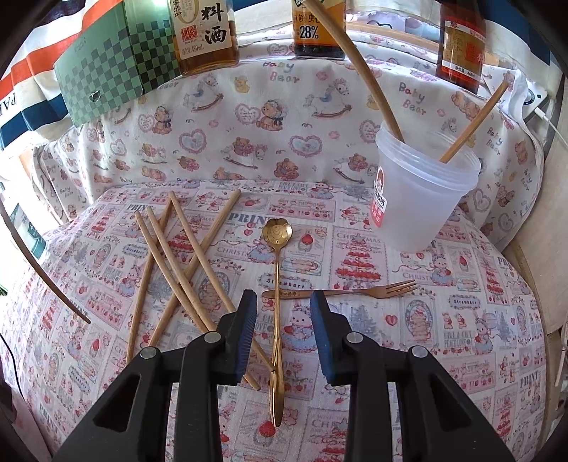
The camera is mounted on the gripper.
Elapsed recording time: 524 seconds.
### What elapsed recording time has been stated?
The stated elapsed recording time is 524 seconds.

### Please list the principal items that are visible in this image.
The view contains a patterned cloth, several thin wooden sticks, a translucent plastic cup, a fork, slender spoon-like utensils, bottles, a green checkered object and black gripper fingers.

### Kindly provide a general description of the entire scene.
A robotic gripper with black fingers is positioned above a table covered with a cartoon-patterned cloth. Several thin wooden sticks and metallic utensils lie on the cloth, and a translucent cup holding brown sticks stands to the right. Parts of several bottles and a green checkered object are visible along the rear.

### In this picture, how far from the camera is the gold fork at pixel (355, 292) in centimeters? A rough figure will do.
17 cm, roughly.

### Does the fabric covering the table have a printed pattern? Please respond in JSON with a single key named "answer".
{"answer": "yes"}

